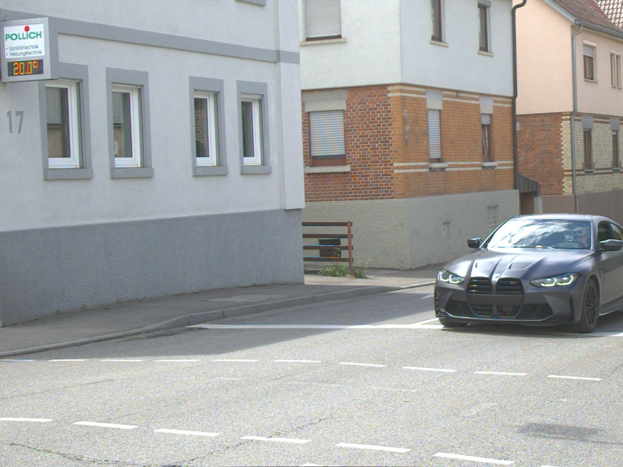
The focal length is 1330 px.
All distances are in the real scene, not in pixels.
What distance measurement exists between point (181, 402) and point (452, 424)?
2.25 metres

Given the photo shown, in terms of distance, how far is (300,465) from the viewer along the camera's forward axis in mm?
7743

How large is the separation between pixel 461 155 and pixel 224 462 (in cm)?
2649

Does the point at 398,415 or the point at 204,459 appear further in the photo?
the point at 398,415

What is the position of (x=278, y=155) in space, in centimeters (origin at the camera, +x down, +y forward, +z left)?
(-145, 2478, 60)

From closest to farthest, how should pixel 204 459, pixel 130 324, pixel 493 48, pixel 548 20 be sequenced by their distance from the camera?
1. pixel 204 459
2. pixel 130 324
3. pixel 493 48
4. pixel 548 20

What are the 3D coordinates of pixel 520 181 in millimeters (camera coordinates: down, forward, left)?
(-1473, 38218, -5993)

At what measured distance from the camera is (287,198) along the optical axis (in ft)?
82.4

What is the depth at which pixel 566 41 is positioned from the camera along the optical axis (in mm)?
44516

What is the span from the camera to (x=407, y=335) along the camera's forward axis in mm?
15870

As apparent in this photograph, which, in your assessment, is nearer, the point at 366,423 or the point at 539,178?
the point at 366,423

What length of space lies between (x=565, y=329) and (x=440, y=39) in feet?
58.4

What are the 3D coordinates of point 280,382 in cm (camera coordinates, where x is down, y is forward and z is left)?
(129, 1157, 27)

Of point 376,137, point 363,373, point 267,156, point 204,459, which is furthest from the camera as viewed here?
point 376,137

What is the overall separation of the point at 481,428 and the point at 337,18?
23.6 meters

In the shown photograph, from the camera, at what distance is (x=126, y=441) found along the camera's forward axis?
8691 mm

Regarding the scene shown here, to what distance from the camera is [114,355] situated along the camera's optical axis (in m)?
15.0

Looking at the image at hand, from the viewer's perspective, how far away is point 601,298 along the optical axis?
619 inches

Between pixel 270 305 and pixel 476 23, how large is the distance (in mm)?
16811

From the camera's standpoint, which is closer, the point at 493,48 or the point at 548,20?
the point at 493,48

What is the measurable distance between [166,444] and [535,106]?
38.1 m

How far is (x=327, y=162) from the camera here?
105 ft

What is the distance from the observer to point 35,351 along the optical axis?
15.6 m
